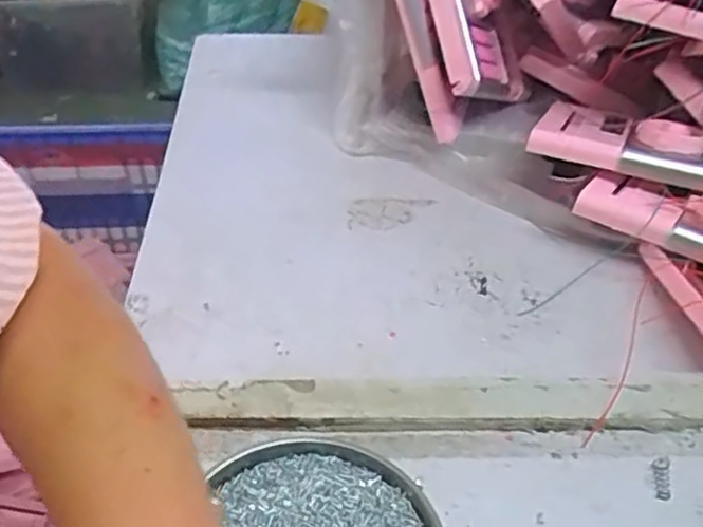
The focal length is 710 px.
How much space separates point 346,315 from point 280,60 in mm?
429

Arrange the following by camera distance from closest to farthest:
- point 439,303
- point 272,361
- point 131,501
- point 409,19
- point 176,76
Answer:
point 131,501
point 272,361
point 439,303
point 409,19
point 176,76

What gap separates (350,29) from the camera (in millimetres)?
636

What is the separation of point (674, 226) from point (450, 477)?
25.4 centimetres

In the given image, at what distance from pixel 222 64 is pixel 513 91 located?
334 millimetres

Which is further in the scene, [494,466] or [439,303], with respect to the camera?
[439,303]

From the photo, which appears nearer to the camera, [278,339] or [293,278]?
[278,339]

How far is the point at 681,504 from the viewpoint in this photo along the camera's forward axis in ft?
1.322

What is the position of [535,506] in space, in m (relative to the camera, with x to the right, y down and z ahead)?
(0.102, 0.135, 0.397)

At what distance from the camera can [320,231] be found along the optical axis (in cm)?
58.1

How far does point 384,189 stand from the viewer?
2.058 feet

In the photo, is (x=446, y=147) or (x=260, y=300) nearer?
(x=260, y=300)

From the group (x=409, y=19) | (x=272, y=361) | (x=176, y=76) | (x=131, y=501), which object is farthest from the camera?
(x=176, y=76)

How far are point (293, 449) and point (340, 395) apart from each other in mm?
55

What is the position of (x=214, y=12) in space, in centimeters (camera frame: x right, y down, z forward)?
(-42.5, -77.0, 222.3)

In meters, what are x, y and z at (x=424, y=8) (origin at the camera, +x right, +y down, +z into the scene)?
(0.058, -0.206, 0.603)

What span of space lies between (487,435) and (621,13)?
344 millimetres

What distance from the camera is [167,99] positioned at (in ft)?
7.438

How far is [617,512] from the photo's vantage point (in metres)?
0.398

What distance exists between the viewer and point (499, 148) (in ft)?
2.181

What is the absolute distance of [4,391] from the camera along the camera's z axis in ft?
0.963

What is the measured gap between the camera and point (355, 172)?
645mm

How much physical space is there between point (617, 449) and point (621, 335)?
0.087 m
